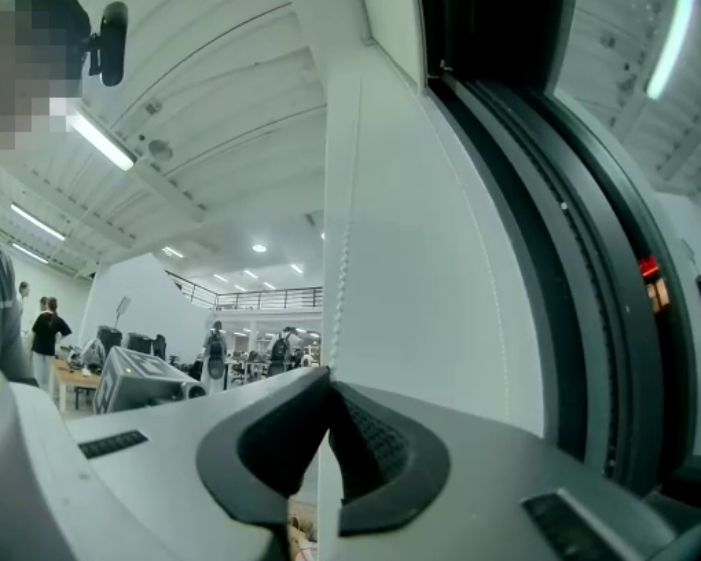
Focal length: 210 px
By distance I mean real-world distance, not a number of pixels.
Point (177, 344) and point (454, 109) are 5.369 m apart.
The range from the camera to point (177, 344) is 3.550 m.
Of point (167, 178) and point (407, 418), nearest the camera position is point (407, 418).
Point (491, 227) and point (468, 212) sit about 0.034 m from each other.
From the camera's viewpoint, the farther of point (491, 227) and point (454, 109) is point (454, 109).
